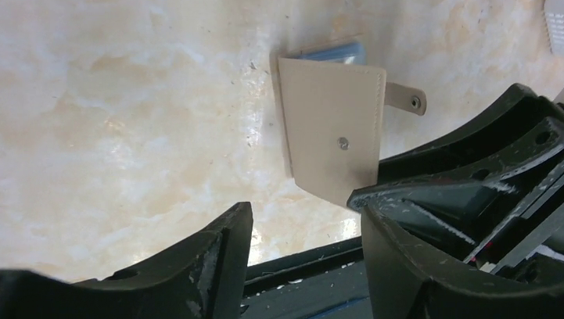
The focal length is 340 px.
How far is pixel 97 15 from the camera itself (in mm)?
190

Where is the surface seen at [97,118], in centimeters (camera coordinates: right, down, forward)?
(-11.0, -2.5, 21.0)

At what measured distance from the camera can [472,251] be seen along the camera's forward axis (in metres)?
0.19

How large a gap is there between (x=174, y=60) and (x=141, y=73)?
2.1 centimetres

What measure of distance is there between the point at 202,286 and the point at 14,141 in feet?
0.60

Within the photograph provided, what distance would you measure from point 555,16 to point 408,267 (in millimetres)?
398

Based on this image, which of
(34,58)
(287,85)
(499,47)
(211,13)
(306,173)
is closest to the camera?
(34,58)

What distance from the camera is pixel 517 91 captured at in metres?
0.19

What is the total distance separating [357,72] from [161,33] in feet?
0.39

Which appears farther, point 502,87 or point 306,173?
point 502,87

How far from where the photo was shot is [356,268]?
0.38 metres

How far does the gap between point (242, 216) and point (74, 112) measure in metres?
0.14

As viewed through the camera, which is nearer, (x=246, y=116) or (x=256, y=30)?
(x=256, y=30)

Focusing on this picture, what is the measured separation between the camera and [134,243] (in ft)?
0.83

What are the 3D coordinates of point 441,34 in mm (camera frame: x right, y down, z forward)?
(143, -112, 295)

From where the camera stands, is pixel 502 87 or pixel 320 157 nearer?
pixel 320 157

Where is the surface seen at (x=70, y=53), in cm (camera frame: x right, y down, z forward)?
(-11.5, -5.8, 19.2)

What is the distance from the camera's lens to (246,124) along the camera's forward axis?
0.826ft

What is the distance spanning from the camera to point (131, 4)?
0.638 ft

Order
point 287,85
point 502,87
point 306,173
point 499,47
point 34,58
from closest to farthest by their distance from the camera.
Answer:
point 34,58, point 287,85, point 306,173, point 499,47, point 502,87

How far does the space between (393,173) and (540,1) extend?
0.28 meters

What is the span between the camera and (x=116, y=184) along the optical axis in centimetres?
23.0

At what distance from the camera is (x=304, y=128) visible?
246 mm
